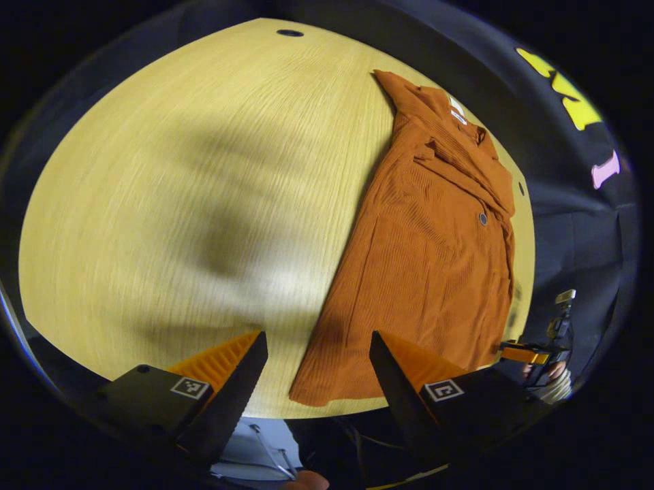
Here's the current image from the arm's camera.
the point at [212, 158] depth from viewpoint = 14.3 cm
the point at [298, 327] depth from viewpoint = 16.3 cm
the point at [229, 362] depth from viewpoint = 9.2 cm
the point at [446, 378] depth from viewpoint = 7.5 cm
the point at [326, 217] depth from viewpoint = 17.8 cm
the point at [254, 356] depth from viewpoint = 11.6 cm
